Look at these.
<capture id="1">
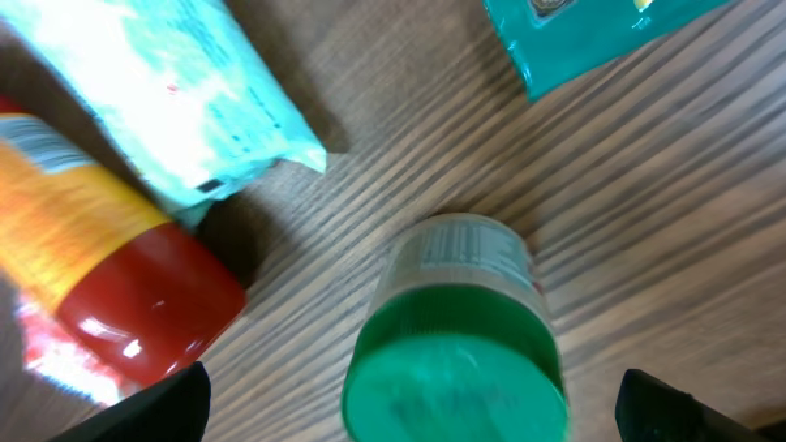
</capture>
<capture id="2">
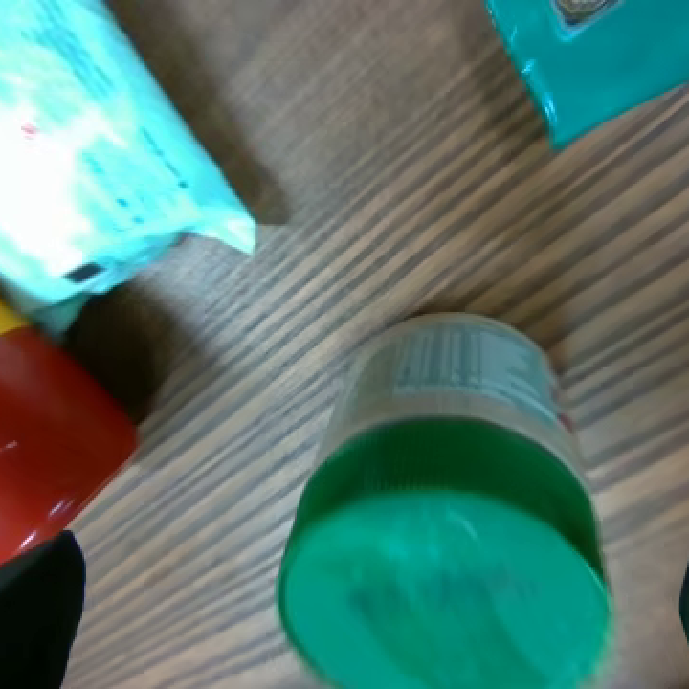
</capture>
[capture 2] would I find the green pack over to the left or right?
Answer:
right
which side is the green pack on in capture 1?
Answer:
right
